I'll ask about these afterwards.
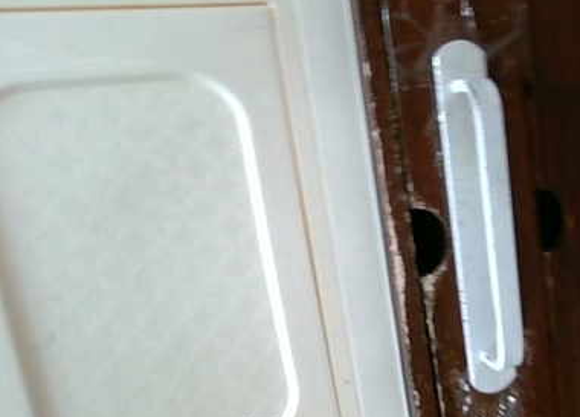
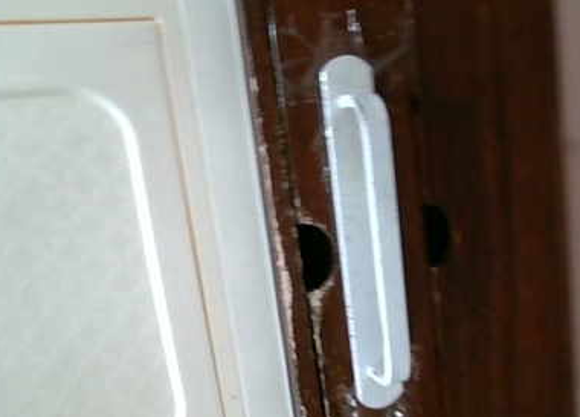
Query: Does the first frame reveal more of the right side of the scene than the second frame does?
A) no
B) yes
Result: A)
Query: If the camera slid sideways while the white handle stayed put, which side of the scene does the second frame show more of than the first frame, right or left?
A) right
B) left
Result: A)
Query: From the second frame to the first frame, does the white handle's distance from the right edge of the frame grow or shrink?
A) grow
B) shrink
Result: B)
